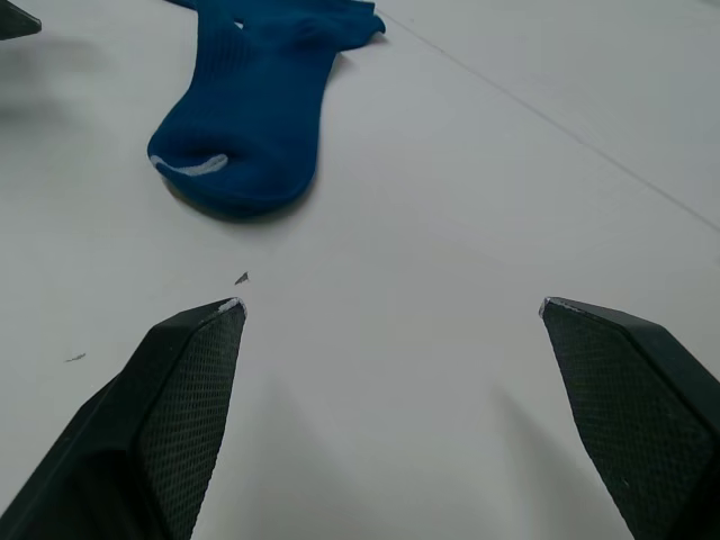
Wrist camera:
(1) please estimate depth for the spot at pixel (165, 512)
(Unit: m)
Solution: 0.062 meters or so.
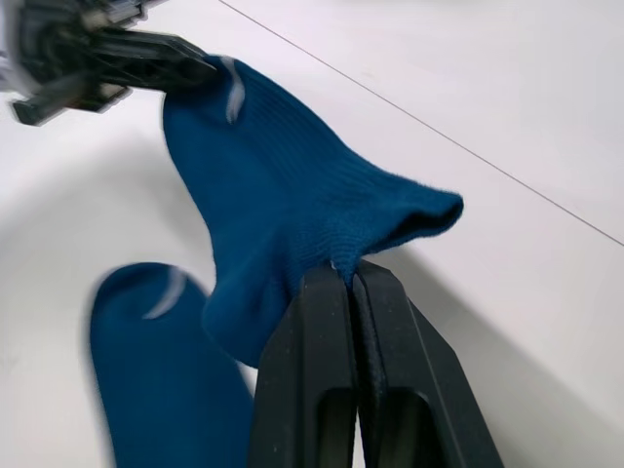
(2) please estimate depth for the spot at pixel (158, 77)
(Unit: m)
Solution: 0.216 meters or so.
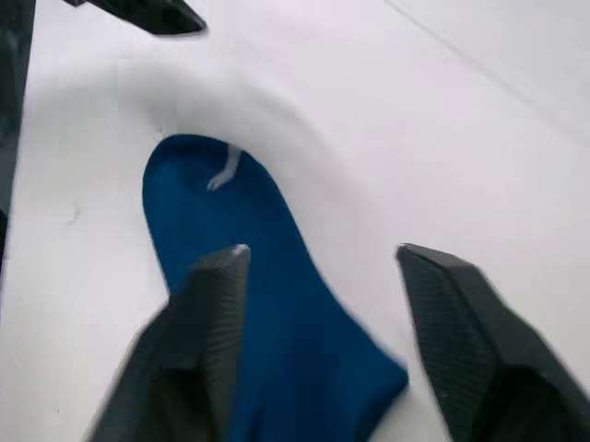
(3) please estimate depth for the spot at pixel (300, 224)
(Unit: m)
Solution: 0.218 meters or so.
